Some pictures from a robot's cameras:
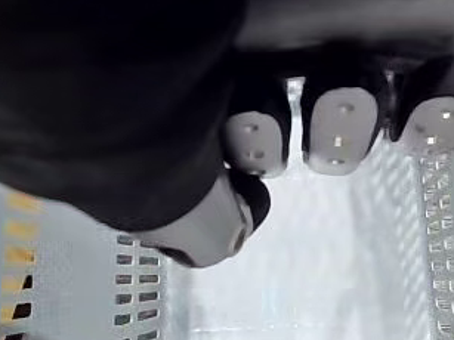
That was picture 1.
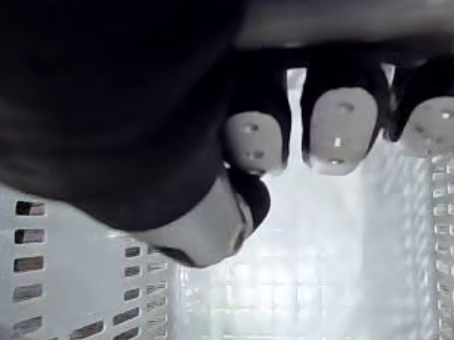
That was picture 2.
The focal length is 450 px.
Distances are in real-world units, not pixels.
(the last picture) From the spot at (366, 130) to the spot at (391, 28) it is 0.02 meters.
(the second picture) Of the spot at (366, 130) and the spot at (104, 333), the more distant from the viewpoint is the spot at (104, 333).
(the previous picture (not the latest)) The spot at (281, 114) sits 0.09 meters from the camera.
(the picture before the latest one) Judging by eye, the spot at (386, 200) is 0.36 meters from the camera.
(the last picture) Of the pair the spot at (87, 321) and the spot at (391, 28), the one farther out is the spot at (87, 321).
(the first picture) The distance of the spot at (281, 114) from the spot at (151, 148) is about 0.03 meters.
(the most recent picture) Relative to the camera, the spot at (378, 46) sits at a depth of 0.07 meters.
